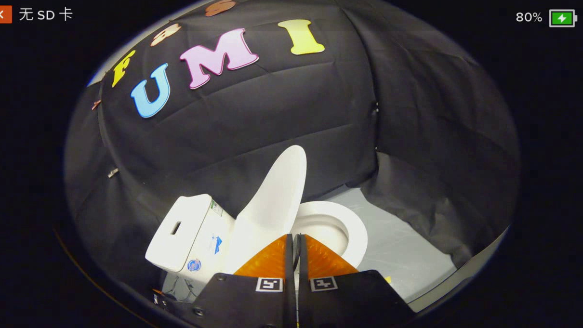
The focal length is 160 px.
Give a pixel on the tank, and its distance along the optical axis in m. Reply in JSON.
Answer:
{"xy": [187, 233], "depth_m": 0.361}

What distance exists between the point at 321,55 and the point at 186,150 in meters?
0.967

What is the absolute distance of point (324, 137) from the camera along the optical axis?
85.0 cm

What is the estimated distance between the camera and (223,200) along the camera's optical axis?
1.020 meters

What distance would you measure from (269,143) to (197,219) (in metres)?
0.571

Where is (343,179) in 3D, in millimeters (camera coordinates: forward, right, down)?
(1051, 366, 123)

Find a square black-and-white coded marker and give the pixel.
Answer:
(269, 284)

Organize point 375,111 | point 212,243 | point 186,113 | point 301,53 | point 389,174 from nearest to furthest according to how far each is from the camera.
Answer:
1. point 212,243
2. point 301,53
3. point 186,113
4. point 375,111
5. point 389,174

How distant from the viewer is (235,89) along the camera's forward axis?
645 mm

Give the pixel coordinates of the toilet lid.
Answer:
(276, 194)

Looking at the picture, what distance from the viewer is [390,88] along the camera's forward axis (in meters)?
0.550

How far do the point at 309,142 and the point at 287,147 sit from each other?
124mm

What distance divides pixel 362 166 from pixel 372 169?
0.360 ft

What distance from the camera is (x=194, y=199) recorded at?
0.544 metres

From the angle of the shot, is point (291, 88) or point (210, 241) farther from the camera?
point (291, 88)

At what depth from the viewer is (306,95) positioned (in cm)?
70.5

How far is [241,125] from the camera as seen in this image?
0.757m

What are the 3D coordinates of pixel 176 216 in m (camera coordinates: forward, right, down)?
(0.450, -0.460, 0.230)

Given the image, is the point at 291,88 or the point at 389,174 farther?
the point at 389,174

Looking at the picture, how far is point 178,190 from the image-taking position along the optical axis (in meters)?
0.904
